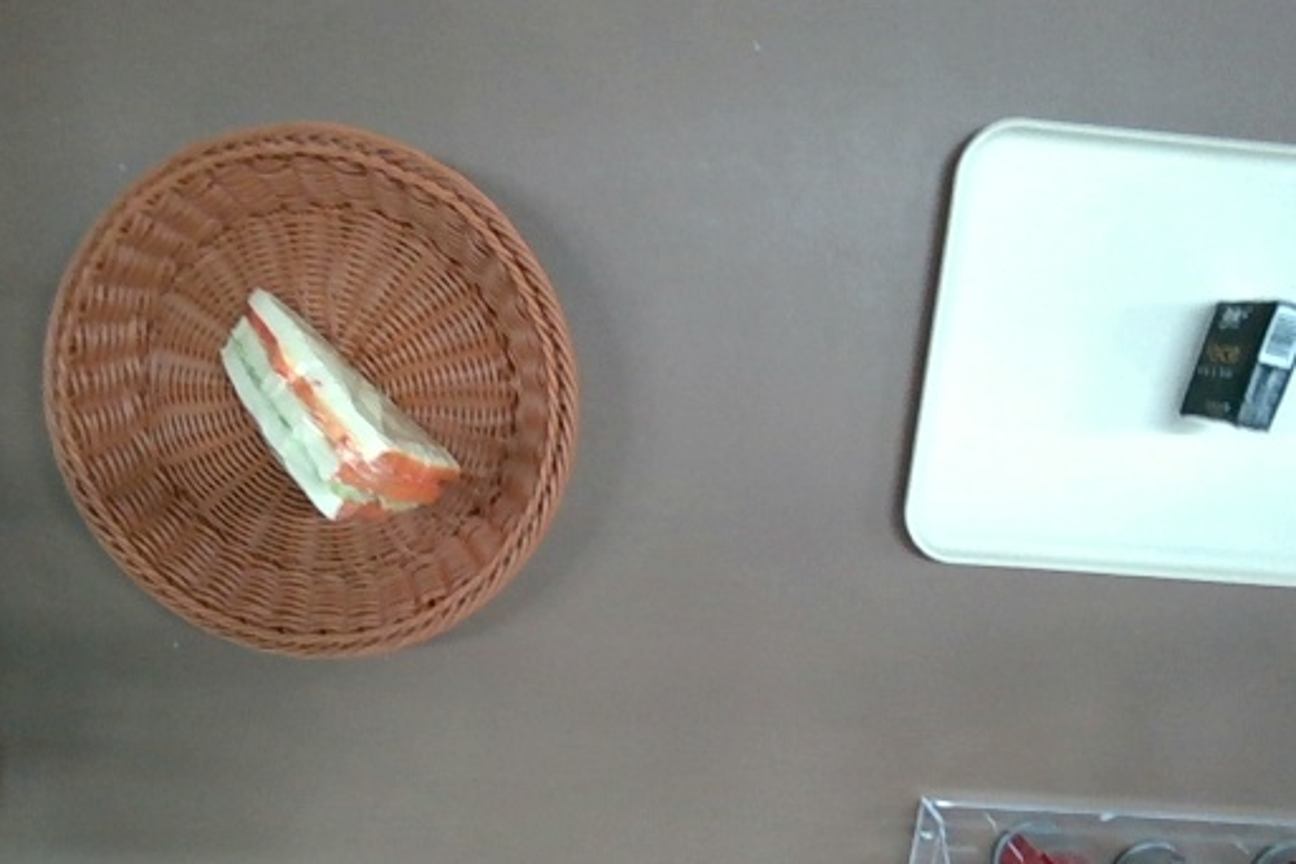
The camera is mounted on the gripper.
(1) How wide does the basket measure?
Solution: About 28.9 cm across.
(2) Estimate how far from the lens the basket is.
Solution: Close to 55.7 cm.
